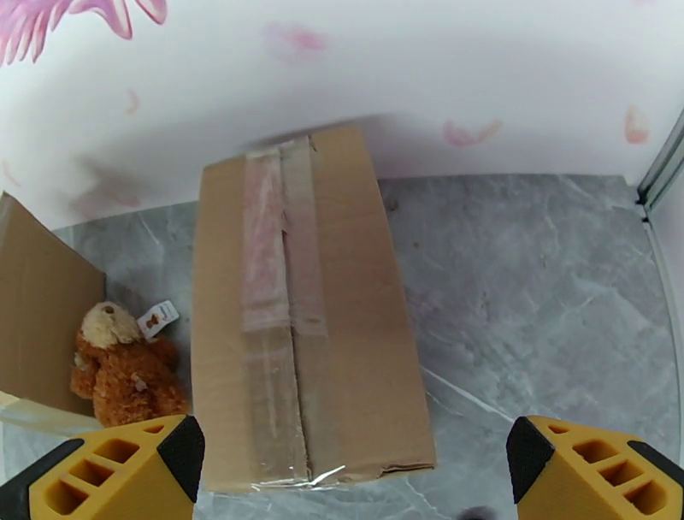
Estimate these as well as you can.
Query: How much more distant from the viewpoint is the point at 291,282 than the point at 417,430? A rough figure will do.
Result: roughly 44 mm
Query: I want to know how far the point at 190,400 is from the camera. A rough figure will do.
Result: roughly 337 mm
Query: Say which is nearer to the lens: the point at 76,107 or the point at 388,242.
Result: the point at 388,242
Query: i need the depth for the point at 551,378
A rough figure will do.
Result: roughly 301 mm
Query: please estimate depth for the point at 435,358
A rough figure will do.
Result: roughly 331 mm
